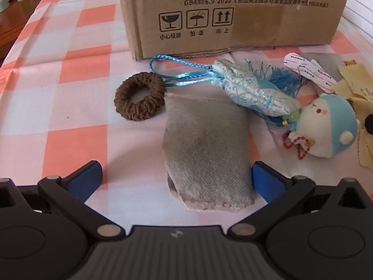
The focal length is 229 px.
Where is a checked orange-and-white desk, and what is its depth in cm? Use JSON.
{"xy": [55, 99], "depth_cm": 19.8}
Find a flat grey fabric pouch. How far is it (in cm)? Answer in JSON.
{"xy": [206, 145], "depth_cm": 14.6}
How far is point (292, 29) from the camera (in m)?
0.219
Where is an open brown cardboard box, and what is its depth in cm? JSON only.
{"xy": [240, 17], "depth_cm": 20.0}
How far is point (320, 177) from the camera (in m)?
0.143
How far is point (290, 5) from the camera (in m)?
0.194
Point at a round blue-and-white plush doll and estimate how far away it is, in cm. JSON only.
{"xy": [329, 127], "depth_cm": 12.7}
